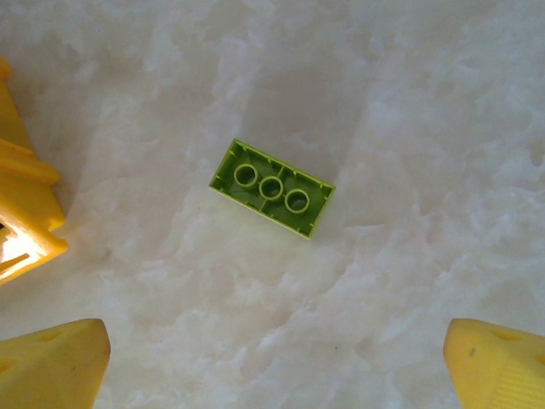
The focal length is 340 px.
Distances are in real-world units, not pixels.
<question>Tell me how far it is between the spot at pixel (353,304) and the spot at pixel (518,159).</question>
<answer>127 mm</answer>
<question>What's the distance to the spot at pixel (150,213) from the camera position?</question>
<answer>219 mm</answer>
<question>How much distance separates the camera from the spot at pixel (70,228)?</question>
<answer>224 mm</answer>
